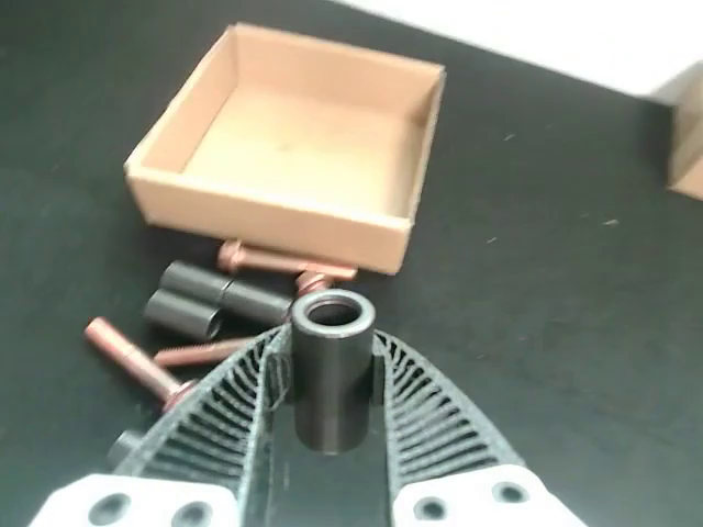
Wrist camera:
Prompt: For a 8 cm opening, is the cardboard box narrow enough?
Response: nope

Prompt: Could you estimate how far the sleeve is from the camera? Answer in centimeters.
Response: 11.8 cm

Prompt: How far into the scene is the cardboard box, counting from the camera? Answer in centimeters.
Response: 26.9 cm

